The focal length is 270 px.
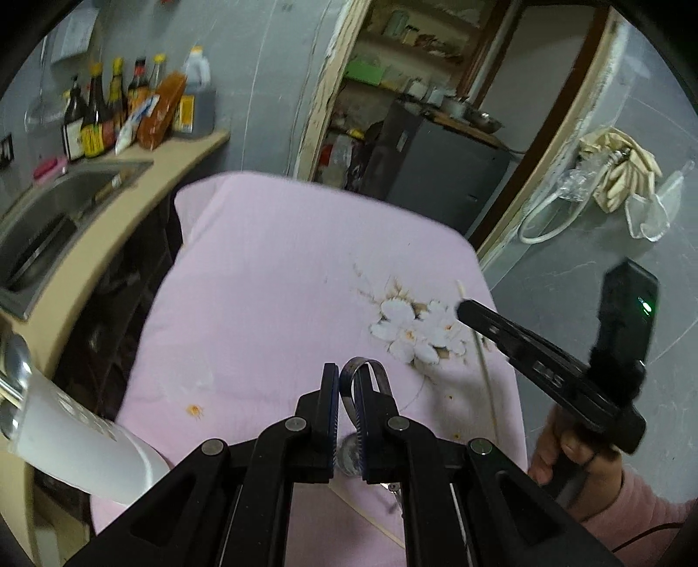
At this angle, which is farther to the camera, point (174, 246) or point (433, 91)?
point (433, 91)

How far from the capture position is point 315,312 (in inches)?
12.31

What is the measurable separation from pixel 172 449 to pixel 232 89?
746mm

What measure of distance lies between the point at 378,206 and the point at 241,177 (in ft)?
0.781

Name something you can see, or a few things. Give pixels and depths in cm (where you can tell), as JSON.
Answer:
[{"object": "metal utensil handle", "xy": [347, 378], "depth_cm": 11.8}, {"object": "white holder", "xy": [83, 441]}]

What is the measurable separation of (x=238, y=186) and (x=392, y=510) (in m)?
0.452

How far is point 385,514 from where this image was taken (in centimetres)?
19.0

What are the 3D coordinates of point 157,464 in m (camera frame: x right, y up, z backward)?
(-0.147, -0.126, -0.144)

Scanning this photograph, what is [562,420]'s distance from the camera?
13.0 centimetres

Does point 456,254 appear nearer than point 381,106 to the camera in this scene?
Yes

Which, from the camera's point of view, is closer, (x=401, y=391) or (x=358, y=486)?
(x=358, y=486)

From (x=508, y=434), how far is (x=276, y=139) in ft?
2.616

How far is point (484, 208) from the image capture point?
114.3 centimetres

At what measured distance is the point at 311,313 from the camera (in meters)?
0.310

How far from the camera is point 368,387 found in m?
0.101

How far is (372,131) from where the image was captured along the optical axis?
4.506 feet

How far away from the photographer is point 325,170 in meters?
1.494

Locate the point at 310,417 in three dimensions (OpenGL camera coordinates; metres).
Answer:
(-0.012, -0.039, -0.086)
